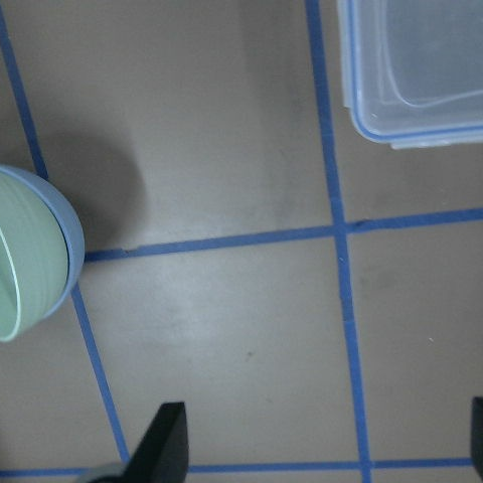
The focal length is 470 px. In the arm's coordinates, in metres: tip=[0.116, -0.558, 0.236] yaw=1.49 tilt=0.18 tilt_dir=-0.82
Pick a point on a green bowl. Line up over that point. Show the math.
Green bowl: at (18, 256)
Going straight down, the gripper lands at: (341, 246)
Offset right in the picture ≈ -0.209 m
Offset up in the picture ≈ 0.018 m, after correcting for the viewing angle (in raw pixels, the point is below the landing spot)
Picture right, in the arm's axes = (cos(yaw), sin(yaw)) = (cos(1.49), sin(1.49)) = (0.081, 0.997)
Picture up, in the arm's axes = (-sin(yaw), cos(yaw)) = (-0.997, 0.081)
Move = offset right * picture right + offset up * picture up = -0.209 * (0.081, 0.997) + 0.018 * (-0.997, 0.081) = (-0.035, -0.207) m
Target = tip + move = (0.116, -0.558) + (-0.035, -0.207) = (0.081, -0.765) m
Distance to move = sqrt((-0.035)^2 + (-0.207)^2) = 0.210 m
Lined up already (within 0.02 m)? 0.210 >= 0.02, so no
